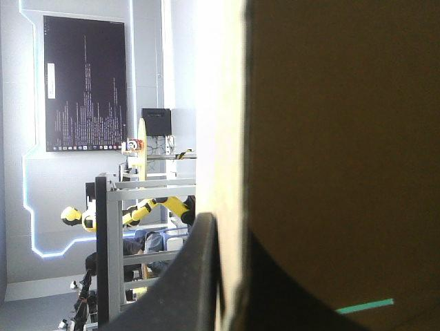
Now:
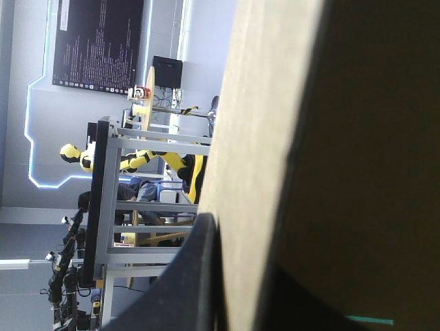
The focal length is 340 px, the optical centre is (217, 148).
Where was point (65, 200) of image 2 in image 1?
[71, 267]
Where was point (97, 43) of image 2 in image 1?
[86, 105]
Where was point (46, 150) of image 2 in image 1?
[47, 218]
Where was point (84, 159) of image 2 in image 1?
[86, 219]
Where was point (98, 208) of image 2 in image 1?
[105, 265]
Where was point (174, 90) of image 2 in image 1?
[166, 137]
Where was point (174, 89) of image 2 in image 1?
[166, 136]
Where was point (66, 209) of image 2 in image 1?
[74, 275]
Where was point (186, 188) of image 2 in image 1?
hidden
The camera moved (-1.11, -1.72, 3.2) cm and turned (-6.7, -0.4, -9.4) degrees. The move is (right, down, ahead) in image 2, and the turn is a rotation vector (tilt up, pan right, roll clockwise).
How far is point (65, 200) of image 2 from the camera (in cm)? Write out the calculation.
In image 1: (71, 267)
Lens distortion: small
With the camera's turn undone = (71, 267) rotated by (6.7, 0.4, 9.4) degrees = (64, 200)
Disparity in x = 64 − 65 = -1 px, too small to triangulate
Estimated depth ≈ 509.7 cm
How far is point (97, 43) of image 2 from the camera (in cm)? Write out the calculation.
In image 1: (86, 105)
Lens distortion: small
With the camera's turn undone = (86, 105) rotated by (6.7, 0.4, 9.4) degrees = (98, 43)
Disparity in x = 98 − 97 = 1 px, too small to triangulate
Estimated depth ≈ 485.9 cm
